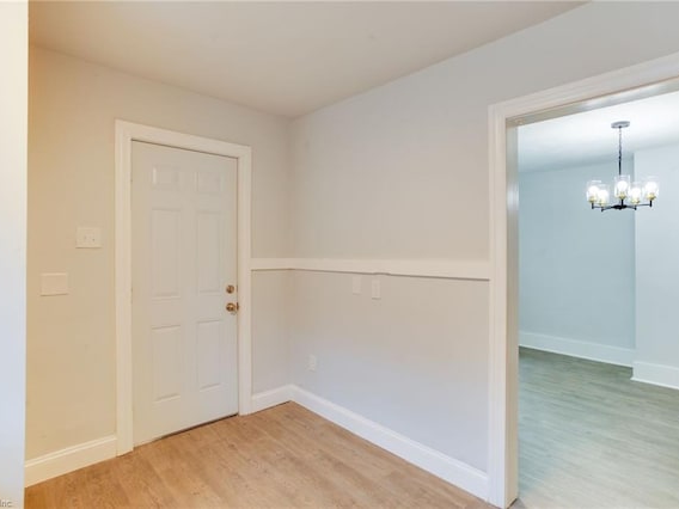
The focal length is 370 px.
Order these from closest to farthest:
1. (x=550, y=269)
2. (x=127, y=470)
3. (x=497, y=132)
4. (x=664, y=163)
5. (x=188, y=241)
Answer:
(x=497, y=132) < (x=127, y=470) < (x=188, y=241) < (x=664, y=163) < (x=550, y=269)

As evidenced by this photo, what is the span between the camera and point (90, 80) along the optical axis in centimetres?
237

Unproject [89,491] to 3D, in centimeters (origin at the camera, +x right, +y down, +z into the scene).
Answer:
(-138, 131, 212)

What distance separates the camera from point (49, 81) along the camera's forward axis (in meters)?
2.23

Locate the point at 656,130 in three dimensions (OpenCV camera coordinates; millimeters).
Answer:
(2958, -1152, 3365)

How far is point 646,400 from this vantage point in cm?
335

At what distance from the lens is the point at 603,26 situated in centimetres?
161

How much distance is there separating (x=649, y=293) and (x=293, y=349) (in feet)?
12.8

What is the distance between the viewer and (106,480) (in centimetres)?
221

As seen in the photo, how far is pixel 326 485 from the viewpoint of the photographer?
7.03ft

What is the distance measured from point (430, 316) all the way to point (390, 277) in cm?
40

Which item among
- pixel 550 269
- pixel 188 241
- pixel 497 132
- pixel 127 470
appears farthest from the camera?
pixel 550 269

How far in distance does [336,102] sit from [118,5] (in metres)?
1.52

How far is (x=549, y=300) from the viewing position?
17.2 ft

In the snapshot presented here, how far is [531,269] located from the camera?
5464 millimetres

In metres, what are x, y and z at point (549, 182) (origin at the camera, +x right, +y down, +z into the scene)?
(2.99, -1.03, 5.20)

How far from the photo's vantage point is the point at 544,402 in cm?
335

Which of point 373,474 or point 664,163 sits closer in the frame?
point 373,474

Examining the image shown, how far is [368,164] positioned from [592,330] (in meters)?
4.07

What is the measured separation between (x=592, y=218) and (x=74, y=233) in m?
5.51

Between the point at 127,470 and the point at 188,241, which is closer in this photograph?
the point at 127,470

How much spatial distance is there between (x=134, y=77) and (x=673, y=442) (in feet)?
14.8

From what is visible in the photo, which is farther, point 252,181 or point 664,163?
point 664,163
